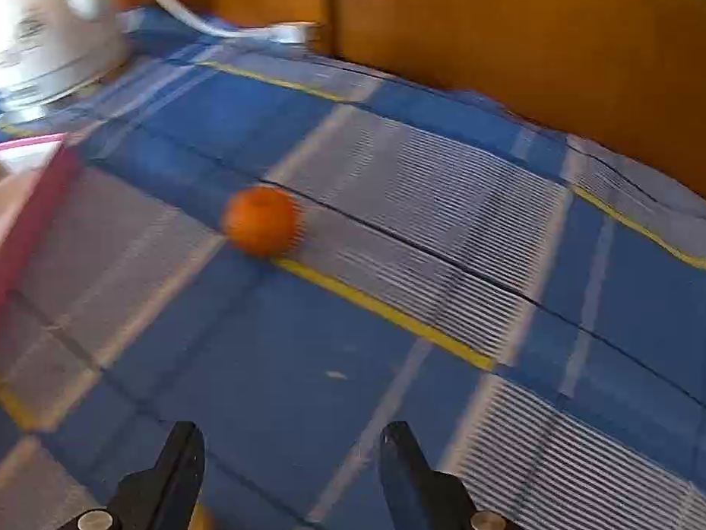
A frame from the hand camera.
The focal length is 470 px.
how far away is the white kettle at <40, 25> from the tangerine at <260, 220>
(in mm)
297 millimetres
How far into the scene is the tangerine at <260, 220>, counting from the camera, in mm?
240 millimetres
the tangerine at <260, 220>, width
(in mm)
42 millimetres
